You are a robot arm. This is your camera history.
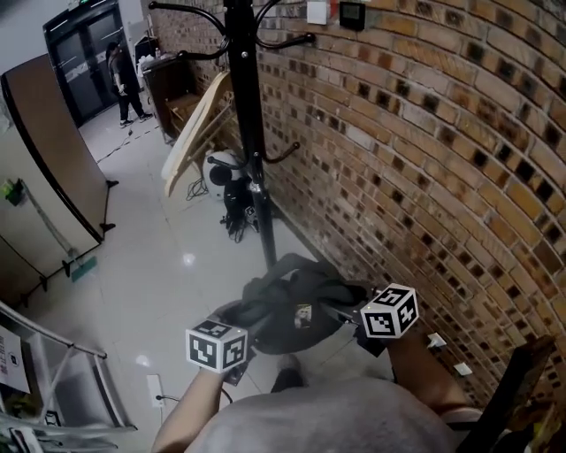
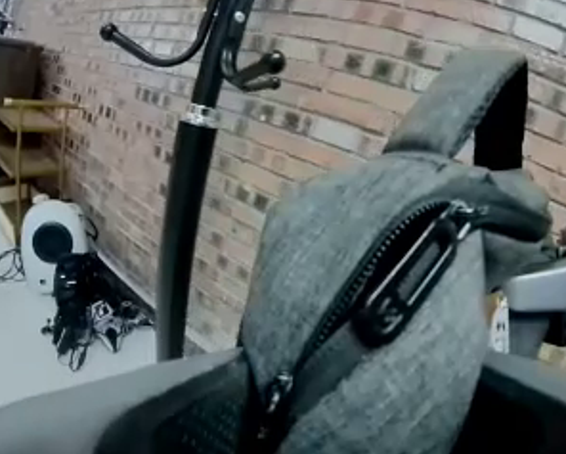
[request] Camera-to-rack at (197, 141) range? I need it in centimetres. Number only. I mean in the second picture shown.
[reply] 35.0
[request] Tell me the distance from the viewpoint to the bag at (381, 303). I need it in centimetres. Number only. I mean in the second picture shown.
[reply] 7.9
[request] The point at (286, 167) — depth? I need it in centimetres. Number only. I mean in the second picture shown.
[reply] 76.4
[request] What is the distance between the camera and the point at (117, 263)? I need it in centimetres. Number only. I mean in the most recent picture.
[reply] 135.2
